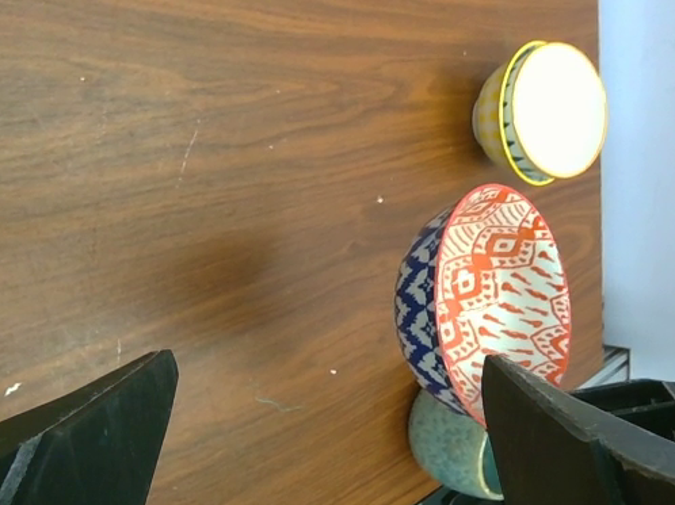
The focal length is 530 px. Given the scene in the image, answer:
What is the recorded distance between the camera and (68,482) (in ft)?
0.299

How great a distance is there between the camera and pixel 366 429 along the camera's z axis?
0.434 m

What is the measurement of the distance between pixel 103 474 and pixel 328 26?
347 mm

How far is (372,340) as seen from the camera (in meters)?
0.431

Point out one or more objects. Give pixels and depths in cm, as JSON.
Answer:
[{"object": "cream-tan bowl", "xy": [544, 111], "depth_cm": 43.2}]

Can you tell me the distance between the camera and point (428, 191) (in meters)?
0.458

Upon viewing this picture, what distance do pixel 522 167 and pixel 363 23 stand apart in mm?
174

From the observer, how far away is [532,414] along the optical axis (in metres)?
0.106

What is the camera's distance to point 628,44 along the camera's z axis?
25.59 inches

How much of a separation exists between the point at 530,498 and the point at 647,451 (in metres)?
0.035

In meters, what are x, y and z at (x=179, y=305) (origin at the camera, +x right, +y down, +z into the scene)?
(-0.098, 0.033, 0.329)

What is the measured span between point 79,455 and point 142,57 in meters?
0.265

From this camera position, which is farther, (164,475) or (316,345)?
(316,345)

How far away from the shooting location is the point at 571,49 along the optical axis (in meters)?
0.438

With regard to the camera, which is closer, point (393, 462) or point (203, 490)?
point (203, 490)

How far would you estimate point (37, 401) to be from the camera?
0.933 ft

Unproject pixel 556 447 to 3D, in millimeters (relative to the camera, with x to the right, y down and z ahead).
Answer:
(40, 36, 93)

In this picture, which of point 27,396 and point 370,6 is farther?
point 370,6
